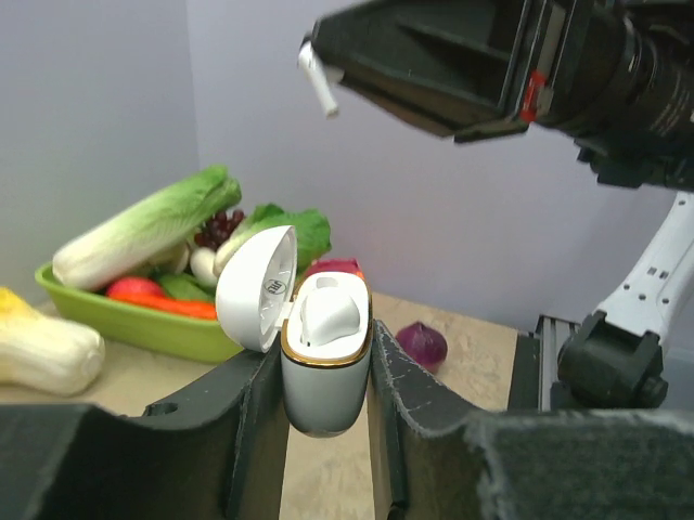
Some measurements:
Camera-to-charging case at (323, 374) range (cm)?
9.9 cm

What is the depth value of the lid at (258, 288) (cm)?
10.0 cm

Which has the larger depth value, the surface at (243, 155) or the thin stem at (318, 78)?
The surface at (243, 155)

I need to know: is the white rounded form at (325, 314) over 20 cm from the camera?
No

